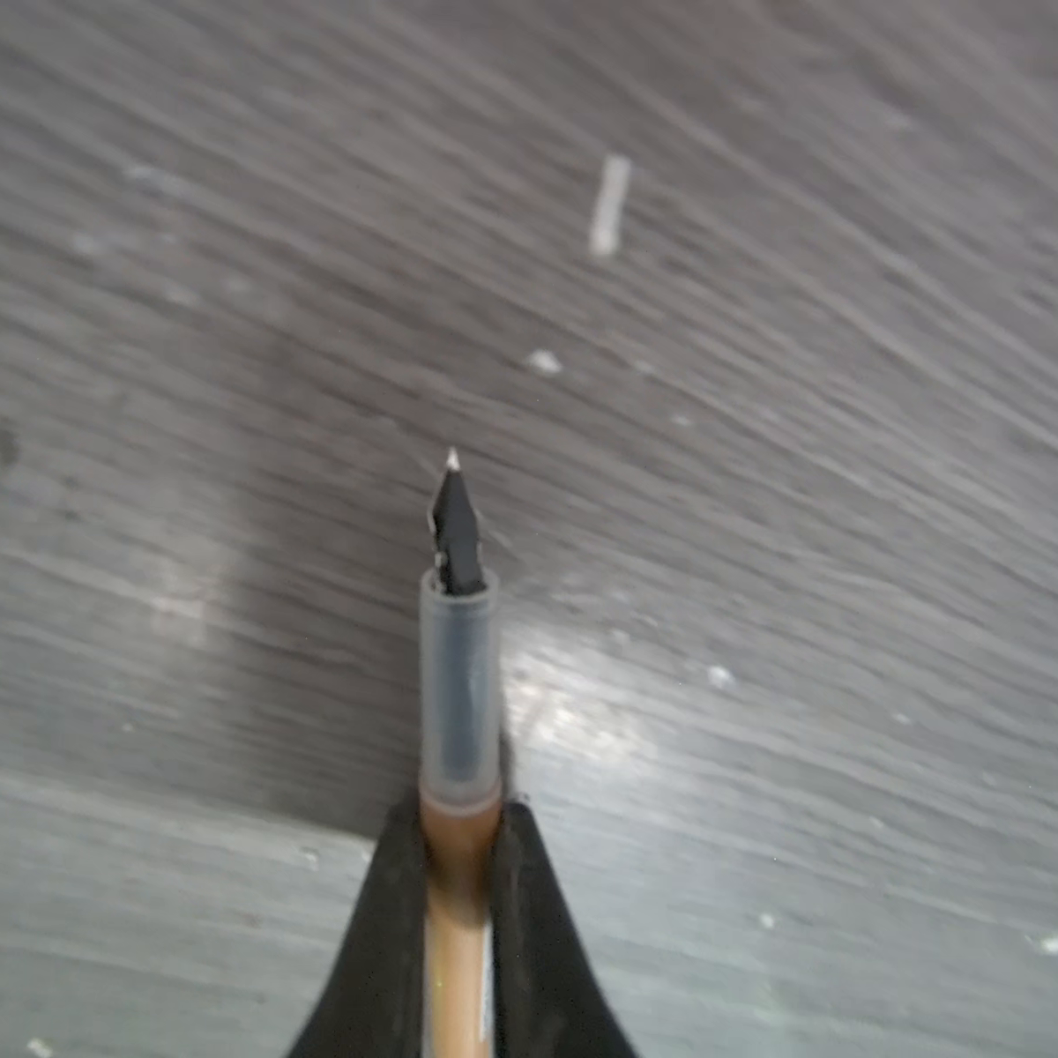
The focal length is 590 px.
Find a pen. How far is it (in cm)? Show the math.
Pixel: (458, 585)
Endpoints: (421, 753), (500, 753)
Apparent size = 500 − 421 = 79 px
Real size ≈ 1.1 cm
Depth = focal length × real size / apparent size = 590 × 1.1 / 79 = 8.2 cm
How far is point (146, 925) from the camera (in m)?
0.098
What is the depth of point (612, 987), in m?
0.116
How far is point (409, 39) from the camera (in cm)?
6.1
